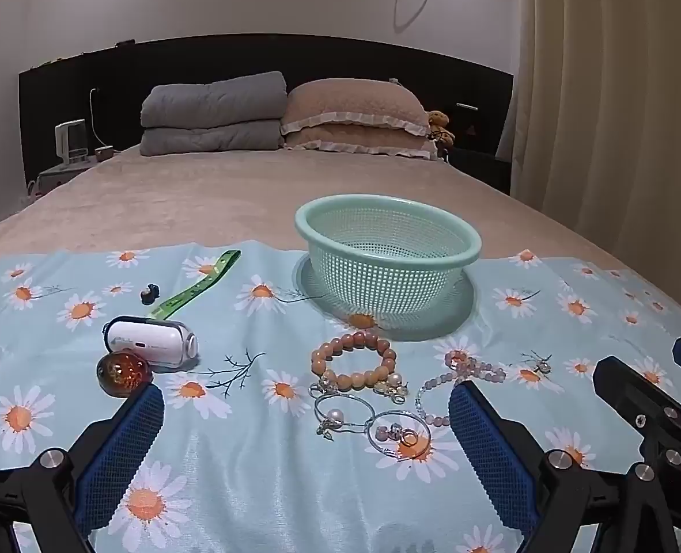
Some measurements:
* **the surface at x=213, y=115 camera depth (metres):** 1.3
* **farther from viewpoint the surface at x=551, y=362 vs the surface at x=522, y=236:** surface at x=522, y=236
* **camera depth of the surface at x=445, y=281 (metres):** 0.3
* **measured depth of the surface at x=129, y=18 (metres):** 1.3
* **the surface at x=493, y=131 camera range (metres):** 1.9
